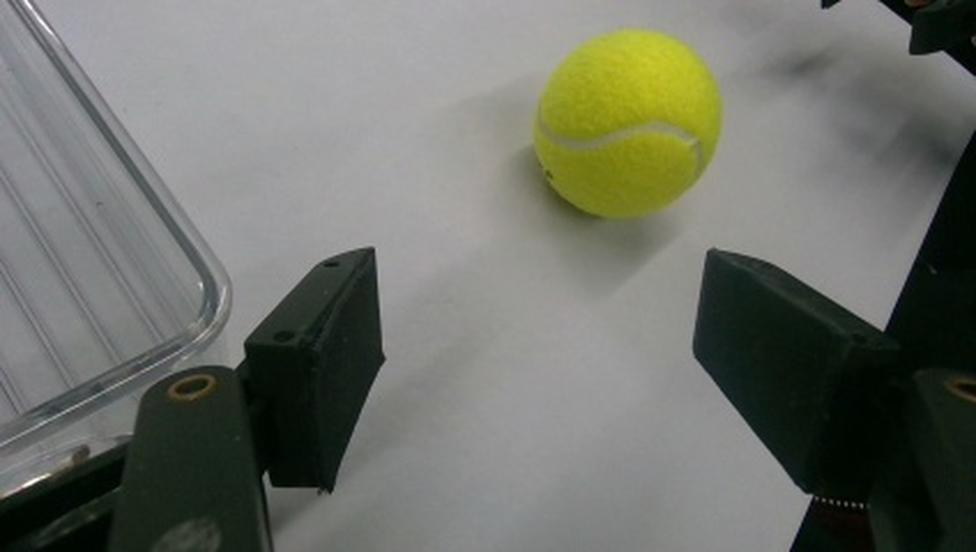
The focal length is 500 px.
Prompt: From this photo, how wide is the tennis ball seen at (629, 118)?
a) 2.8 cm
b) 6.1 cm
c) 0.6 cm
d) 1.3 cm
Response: b) 6.1 cm

